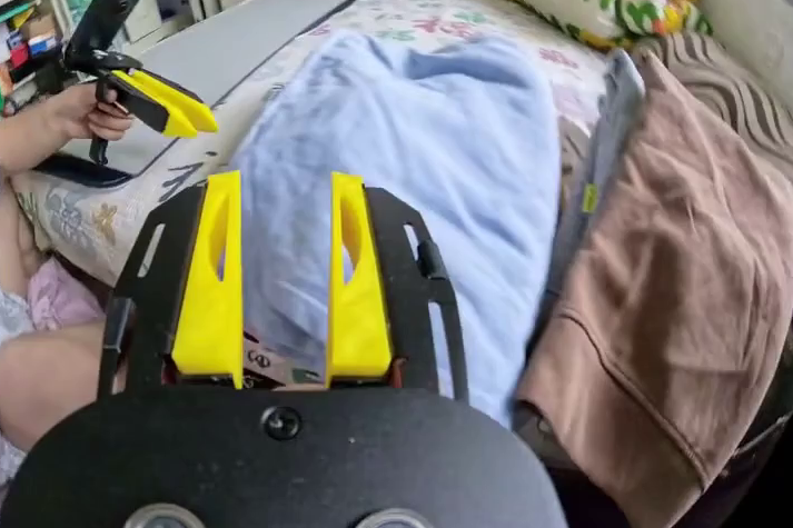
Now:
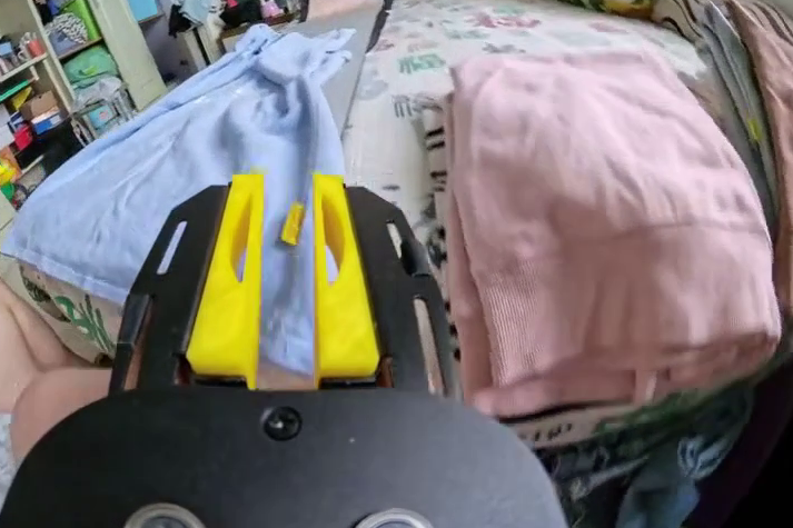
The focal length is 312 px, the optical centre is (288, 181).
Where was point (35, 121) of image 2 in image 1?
[31, 42]
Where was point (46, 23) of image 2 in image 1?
out of view
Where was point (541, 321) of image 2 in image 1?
hidden
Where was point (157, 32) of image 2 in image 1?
out of view
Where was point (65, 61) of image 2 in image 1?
out of view
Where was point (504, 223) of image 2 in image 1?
hidden
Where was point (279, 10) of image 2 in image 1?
out of view
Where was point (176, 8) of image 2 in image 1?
out of view
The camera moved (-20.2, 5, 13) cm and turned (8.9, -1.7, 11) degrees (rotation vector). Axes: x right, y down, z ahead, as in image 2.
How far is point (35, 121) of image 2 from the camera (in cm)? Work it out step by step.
In image 1: (31, 42)
Lens distortion: too large to triangulate
Depth by eye: about 177.0 cm
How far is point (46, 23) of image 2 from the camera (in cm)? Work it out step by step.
In image 1: out of view, so can't triangulate
Depth by eye: about 173.4 cm
